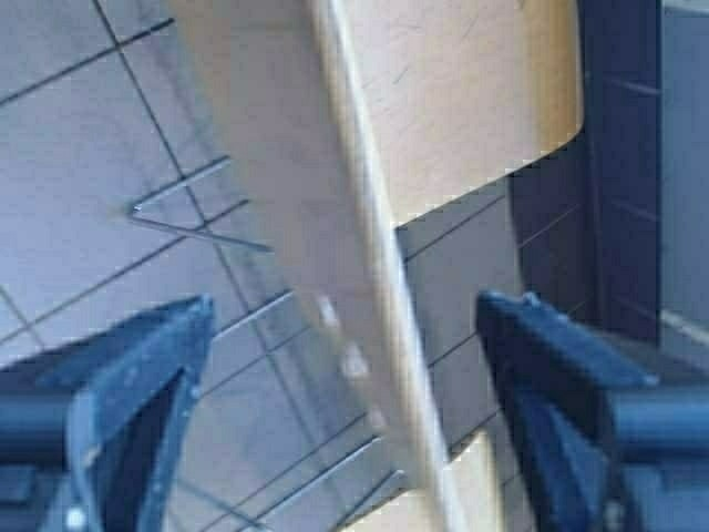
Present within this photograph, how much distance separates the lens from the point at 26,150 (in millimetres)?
899

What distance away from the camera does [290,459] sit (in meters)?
1.39

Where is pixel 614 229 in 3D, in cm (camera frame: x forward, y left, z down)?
(146.2, -52.0, -11.2)

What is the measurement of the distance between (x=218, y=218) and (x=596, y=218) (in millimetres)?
771

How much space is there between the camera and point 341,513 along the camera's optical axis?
1.55m

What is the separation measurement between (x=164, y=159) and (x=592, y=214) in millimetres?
848

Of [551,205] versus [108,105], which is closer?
[108,105]

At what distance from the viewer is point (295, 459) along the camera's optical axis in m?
1.40

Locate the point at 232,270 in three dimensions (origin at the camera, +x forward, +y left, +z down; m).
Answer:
(1.133, 0.186, -0.023)

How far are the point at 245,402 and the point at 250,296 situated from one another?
0.707ft

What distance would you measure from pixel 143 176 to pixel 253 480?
0.65 metres

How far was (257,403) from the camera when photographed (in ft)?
4.23

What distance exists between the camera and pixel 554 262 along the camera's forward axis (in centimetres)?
145.0

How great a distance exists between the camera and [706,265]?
53.33 inches

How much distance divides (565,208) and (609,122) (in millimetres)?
179

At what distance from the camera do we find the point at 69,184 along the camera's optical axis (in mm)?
946

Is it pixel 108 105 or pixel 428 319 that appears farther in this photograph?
pixel 428 319

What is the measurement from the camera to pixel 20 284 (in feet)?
3.23

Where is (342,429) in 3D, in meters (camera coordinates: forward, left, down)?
(1.428, 0.020, 0.279)

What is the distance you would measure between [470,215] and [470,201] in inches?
1.03

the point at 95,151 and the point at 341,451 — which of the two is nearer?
the point at 95,151
